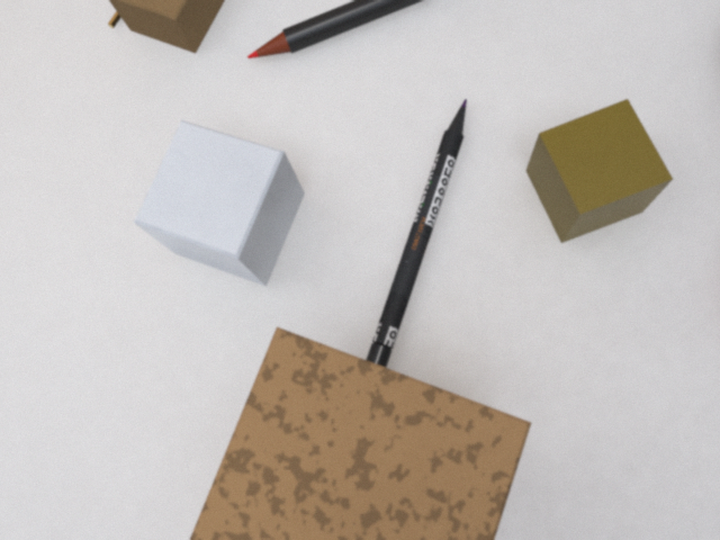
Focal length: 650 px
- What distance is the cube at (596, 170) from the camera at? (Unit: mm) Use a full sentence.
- The cube at (596, 170) is at a depth of 228 millimeters.
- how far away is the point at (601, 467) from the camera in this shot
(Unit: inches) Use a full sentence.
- The estimated depth of the point at (601, 467) from the camera is 9.2 inches.
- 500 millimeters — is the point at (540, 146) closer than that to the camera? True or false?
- true
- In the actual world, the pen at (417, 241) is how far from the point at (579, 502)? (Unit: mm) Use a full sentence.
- The Euclidean distance from the pen at (417, 241) to the point at (579, 502) measures 111 millimeters.
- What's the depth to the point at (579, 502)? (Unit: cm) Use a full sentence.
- The camera is separated from the point at (579, 502) by 23.2 centimeters.
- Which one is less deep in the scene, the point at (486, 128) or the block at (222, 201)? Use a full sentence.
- Checking the point at (486, 128) against the block at (222, 201), the one with less depth is the block at (222, 201).
